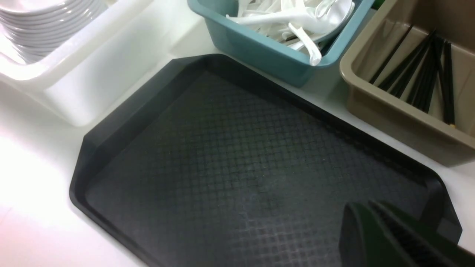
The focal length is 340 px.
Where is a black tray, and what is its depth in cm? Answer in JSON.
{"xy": [222, 148], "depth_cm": 46.0}
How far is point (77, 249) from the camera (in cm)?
38.3
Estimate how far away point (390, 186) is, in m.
0.445
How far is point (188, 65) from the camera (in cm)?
51.0
